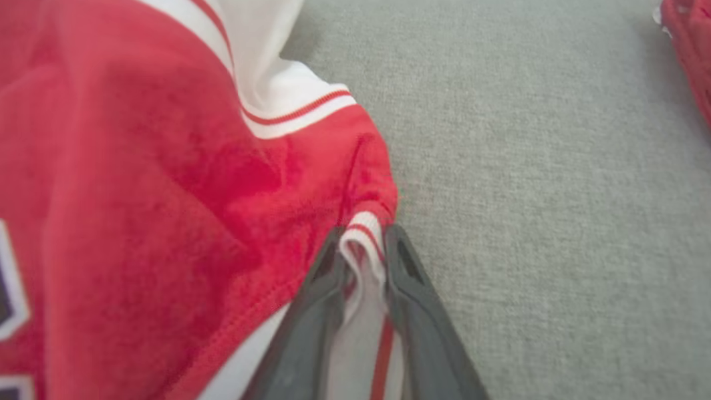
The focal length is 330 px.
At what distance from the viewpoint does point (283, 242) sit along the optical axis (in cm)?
10.3

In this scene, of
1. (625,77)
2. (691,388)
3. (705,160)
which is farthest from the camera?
(625,77)

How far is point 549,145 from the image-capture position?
0.12 metres

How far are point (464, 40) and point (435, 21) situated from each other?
23 millimetres

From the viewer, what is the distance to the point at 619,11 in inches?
6.90

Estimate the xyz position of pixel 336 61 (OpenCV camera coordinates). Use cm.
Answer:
(-0.8, -6.4, 15.7)

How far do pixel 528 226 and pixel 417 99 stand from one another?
6.9 centimetres

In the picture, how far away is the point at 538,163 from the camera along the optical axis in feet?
0.38

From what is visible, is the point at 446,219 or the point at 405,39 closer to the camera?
the point at 446,219

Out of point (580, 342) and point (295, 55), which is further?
point (295, 55)

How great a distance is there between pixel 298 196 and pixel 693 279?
5.04 inches

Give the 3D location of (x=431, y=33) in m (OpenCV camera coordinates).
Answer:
(0.038, -0.083, 0.166)

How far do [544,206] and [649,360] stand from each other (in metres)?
0.05

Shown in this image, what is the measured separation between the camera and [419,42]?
0.533ft

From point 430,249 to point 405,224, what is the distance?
1.2 cm

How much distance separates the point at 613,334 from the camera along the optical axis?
84 mm

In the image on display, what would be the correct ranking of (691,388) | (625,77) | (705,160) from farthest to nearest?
(625,77)
(705,160)
(691,388)

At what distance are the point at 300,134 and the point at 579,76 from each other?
0.409 ft

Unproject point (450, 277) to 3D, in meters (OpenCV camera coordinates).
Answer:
(0.029, 0.024, 0.097)

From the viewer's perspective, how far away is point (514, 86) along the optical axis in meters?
0.14

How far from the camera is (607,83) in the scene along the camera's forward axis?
0.452ft

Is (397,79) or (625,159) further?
(397,79)

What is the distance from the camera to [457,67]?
149 mm
